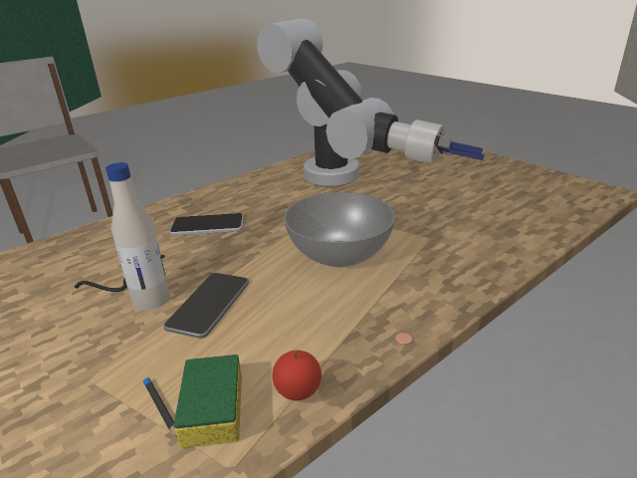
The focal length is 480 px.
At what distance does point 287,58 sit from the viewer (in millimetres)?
1075

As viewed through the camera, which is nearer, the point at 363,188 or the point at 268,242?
the point at 268,242

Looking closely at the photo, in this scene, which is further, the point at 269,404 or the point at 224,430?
the point at 269,404

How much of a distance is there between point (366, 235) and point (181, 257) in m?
0.350

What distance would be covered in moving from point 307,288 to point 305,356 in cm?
22.3

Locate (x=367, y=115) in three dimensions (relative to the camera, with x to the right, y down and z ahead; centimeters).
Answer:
(10.1, -25.5, 99.2)

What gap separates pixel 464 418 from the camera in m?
1.448

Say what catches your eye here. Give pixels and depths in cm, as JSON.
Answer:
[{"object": "sponge", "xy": [209, 401], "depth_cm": 54.8}, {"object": "bowl", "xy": [339, 226], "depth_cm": 93.9}, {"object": "pencil", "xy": [159, 404], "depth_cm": 58.7}, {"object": "phone", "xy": [207, 224], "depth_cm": 99.6}]

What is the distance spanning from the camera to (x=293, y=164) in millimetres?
1296

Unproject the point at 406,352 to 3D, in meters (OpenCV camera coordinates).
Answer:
(0.121, 0.155, 0.662)

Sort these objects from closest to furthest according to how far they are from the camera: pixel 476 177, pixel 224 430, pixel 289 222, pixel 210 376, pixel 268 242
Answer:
pixel 224 430 → pixel 210 376 → pixel 289 222 → pixel 268 242 → pixel 476 177

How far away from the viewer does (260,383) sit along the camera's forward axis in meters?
0.621

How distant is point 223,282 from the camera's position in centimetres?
81.0

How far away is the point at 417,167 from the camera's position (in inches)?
48.94

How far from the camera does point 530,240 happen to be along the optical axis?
2.974 feet

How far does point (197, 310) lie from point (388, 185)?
588 mm

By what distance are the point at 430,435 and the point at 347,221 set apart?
807 millimetres

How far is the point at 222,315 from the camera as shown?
2.425 ft
